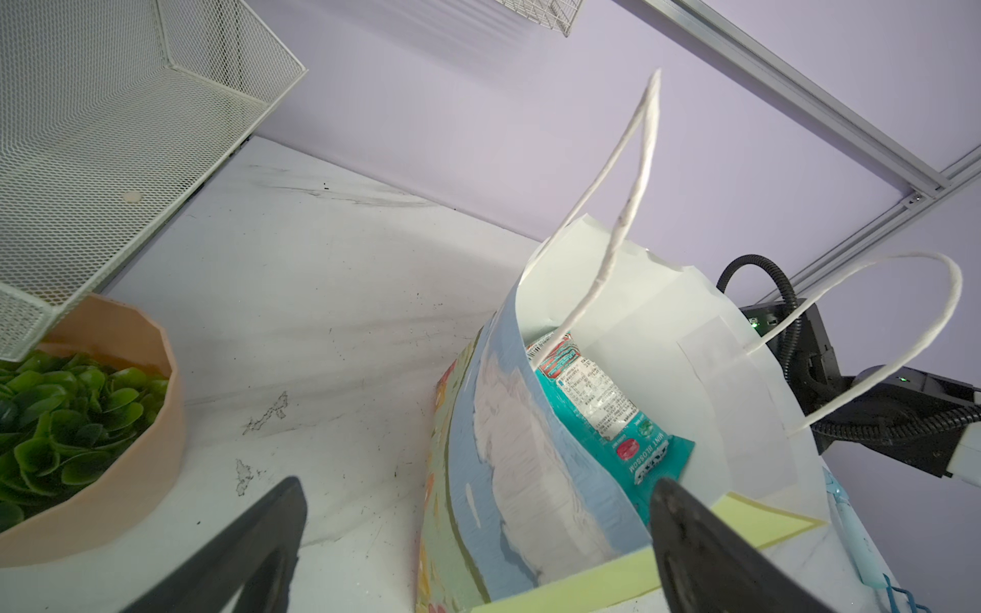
**What forward distance along the gripper's pointing direction separates the fingertips from the potted plant seen at [106, 425]?**
8.9 cm.

**What's the remaining forward stroke to the teal packet seen at [599, 403]?**
14.9 cm.

